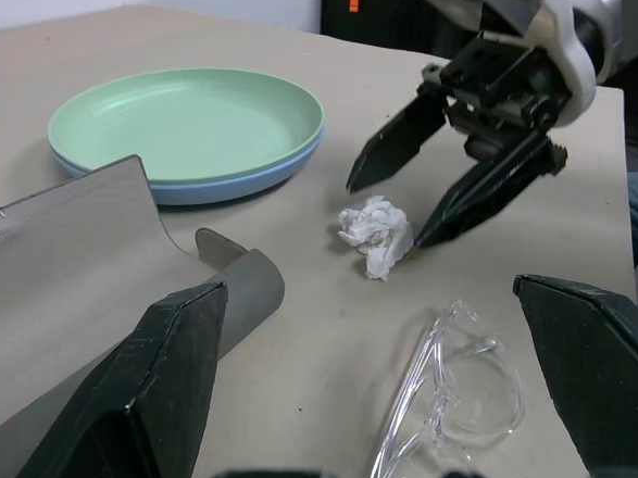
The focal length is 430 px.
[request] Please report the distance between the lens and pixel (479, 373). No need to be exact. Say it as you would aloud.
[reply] seven inches
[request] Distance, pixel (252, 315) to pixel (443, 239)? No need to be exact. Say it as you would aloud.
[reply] four inches
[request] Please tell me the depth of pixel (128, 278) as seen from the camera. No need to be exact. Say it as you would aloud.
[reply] nine inches
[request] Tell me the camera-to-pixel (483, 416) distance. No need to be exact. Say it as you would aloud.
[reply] seven inches
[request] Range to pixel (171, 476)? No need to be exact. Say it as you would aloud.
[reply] three inches
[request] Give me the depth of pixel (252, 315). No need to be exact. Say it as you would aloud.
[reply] seven inches
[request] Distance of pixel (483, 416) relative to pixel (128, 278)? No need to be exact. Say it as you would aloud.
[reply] seven inches
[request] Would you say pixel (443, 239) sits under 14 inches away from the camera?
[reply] yes
